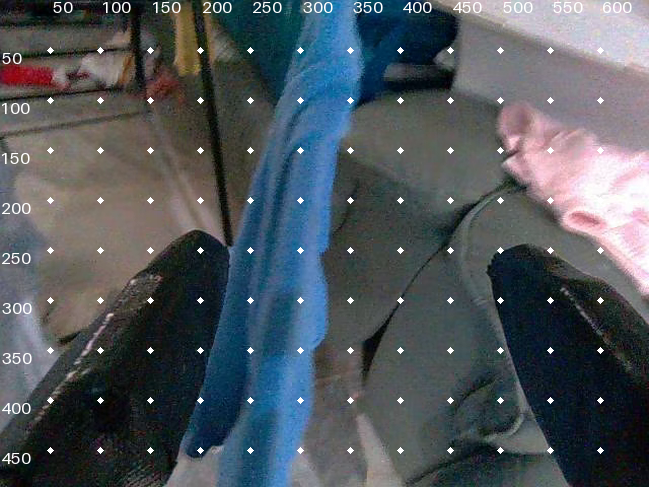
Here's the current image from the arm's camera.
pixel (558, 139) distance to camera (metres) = 0.45
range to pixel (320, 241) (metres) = 0.12
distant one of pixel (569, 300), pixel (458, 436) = pixel (458, 436)
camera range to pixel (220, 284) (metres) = 0.09
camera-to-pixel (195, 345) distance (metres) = 0.08
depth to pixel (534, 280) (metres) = 0.08
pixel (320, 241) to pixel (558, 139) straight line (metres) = 0.44
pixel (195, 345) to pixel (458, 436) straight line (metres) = 0.48
